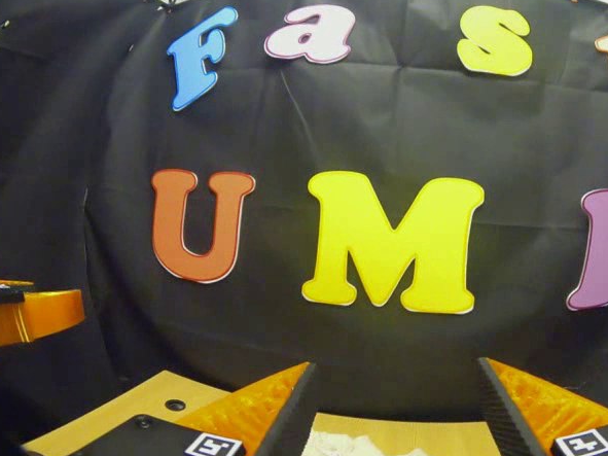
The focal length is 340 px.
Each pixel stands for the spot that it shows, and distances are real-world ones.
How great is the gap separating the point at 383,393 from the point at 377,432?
116 millimetres

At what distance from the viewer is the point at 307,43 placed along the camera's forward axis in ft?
2.421

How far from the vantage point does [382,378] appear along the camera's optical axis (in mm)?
677

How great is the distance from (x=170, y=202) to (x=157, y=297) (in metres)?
0.289

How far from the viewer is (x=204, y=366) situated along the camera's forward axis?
0.814 metres

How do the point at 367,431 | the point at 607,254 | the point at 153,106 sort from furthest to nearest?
the point at 153,106 > the point at 367,431 > the point at 607,254

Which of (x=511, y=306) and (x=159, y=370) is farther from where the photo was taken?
(x=159, y=370)

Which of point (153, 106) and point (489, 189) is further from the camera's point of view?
point (153, 106)

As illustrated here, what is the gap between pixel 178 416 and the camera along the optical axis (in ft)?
2.146

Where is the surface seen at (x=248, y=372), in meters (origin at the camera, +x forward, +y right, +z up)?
(0.771, -0.165, -0.410)

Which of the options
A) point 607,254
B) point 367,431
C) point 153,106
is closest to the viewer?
point 607,254

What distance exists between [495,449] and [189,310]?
0.819 metres

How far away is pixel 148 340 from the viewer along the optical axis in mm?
871

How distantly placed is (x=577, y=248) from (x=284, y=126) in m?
0.736

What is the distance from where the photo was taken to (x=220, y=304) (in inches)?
30.35

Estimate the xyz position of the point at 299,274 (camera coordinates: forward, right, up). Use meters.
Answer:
(0.720, -0.012, -0.114)

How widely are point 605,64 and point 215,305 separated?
1.229m

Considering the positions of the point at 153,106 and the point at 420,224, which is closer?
the point at 420,224

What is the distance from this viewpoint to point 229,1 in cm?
78.7

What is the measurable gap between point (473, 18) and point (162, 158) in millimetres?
913

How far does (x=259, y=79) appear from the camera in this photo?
74.9cm

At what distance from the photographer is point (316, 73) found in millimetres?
726

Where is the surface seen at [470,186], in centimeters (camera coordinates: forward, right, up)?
(60.8, 33.7, 9.6)
